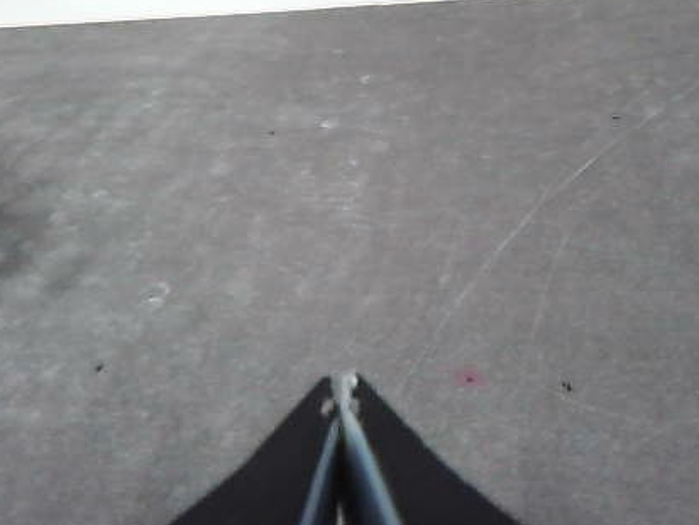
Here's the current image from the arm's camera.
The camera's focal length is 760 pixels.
Compared with the point at (x=562, y=48), is the point at (x=682, y=385) closer to the camera?
A) Yes
B) No
Answer:
A
The point at (x=139, y=515) closer than 7 inches to the lens?
A) No
B) Yes
Answer:
A
Tell me if the point at (x=693, y=241) is nearer to the camera than 8 inches.
A) Yes
B) No
Answer:
B
distance from camera to the point at (x=253, y=132)?
A) 28.8 inches
B) 20.5 inches
Answer:
B
Identify the one closer to the camera: the point at (x=552, y=231) or the point at (x=258, y=90).
A) the point at (x=258, y=90)
B) the point at (x=552, y=231)
Answer:
B
Can you estimate how far the point at (x=693, y=241) is from the point at (x=253, y=132)?
A) 5.2 inches
B) 11.4 inches
C) 2.4 inches
D) 24.6 inches
Answer:
B
How far from the point at (x=139, y=515) is the point at (x=258, y=90)?
A) 26.3 inches
B) 15.4 inches
Answer:
B
